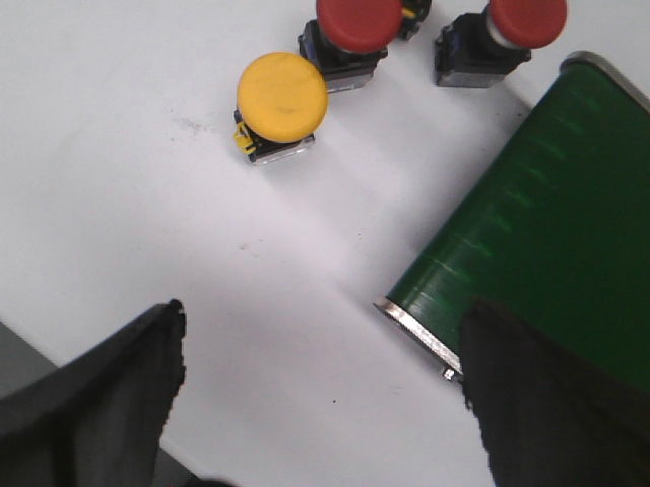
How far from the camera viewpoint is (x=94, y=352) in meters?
0.09

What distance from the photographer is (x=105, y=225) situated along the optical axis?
0.869ft

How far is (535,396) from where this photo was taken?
0.09m

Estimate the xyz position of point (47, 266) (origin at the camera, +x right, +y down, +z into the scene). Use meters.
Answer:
(-0.144, 0.023, 0.259)

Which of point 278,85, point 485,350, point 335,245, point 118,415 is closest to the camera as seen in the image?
point 118,415

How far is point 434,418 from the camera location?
28.6 centimetres

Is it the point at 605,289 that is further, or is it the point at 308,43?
the point at 308,43

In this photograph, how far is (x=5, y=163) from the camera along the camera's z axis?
260mm

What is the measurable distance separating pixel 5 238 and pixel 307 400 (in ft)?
0.59

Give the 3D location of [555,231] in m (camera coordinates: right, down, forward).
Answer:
(0.105, 0.005, 0.229)

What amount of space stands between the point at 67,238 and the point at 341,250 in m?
0.14

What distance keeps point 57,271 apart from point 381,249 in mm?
173

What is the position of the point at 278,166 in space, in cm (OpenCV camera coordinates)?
(-2.7, -3.1, 28.1)

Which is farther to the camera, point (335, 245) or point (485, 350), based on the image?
point (335, 245)

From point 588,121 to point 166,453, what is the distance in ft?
0.89

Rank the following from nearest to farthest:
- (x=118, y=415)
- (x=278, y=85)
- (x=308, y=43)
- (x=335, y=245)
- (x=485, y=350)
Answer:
(x=118, y=415), (x=485, y=350), (x=278, y=85), (x=308, y=43), (x=335, y=245)

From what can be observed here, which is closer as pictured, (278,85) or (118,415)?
(118,415)

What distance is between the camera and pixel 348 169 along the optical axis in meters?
0.29

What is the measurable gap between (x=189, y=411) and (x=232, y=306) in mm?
58

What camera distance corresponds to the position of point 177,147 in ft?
0.90

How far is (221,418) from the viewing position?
26.8cm

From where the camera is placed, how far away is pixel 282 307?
0.28 metres

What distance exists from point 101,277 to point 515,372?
0.750 ft
